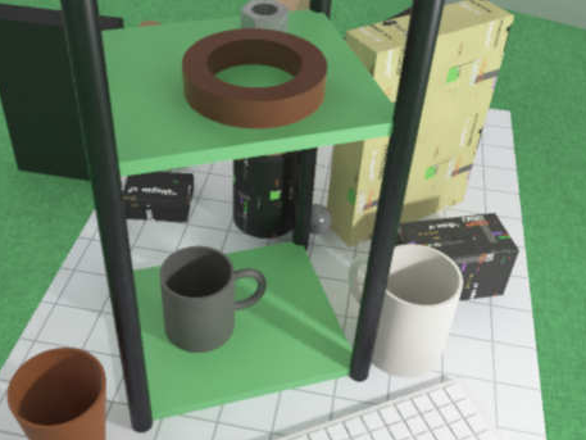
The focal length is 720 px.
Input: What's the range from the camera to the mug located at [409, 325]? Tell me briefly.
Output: The depth of the mug located at [409, 325] is 0.712 m.
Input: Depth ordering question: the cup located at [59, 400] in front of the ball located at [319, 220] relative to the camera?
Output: Yes.
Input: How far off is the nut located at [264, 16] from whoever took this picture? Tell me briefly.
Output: The distance from the camera to the nut located at [264, 16] is 0.629 m.
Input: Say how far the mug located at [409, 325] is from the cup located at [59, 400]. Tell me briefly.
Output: The mug located at [409, 325] and the cup located at [59, 400] are 0.345 m apart.
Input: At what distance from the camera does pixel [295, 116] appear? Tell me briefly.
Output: In this image, the depth of pixel [295, 116] is roughly 0.539 m.
